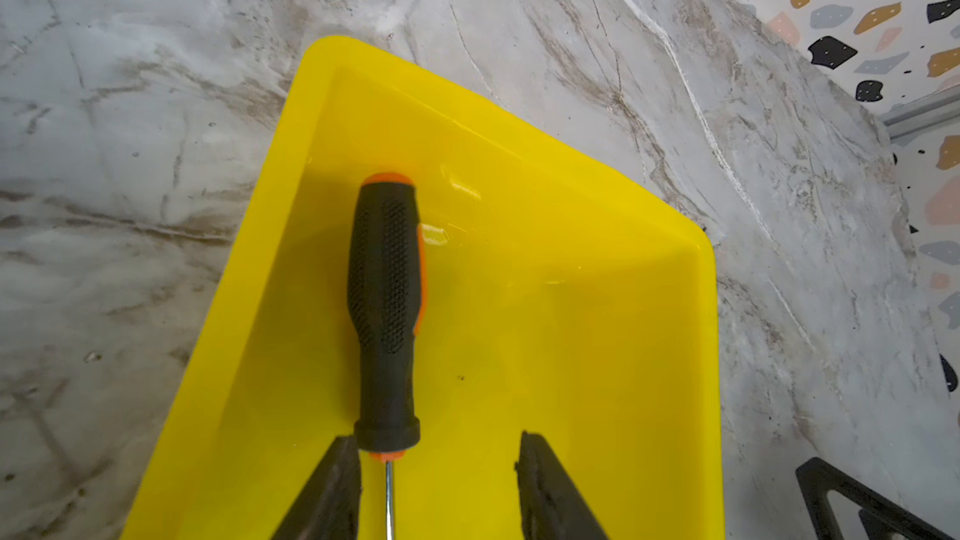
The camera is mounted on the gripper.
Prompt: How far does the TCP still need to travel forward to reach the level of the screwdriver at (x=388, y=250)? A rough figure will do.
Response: Still 3 in.

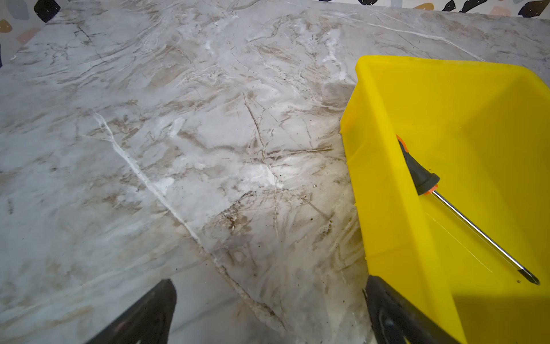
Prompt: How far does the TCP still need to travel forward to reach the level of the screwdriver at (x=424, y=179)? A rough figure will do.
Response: Still 4 in.

